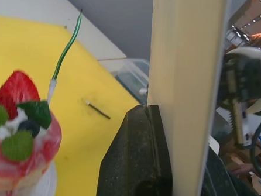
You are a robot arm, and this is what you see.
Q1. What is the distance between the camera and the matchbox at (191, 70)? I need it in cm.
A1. 5.4 cm

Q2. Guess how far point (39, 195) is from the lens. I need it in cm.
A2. 20.9 cm

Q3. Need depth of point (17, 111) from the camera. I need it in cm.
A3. 17.0 cm

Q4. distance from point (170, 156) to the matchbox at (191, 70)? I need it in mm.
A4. 23 mm

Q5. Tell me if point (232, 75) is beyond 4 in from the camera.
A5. Yes

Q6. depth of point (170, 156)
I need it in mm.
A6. 61 mm

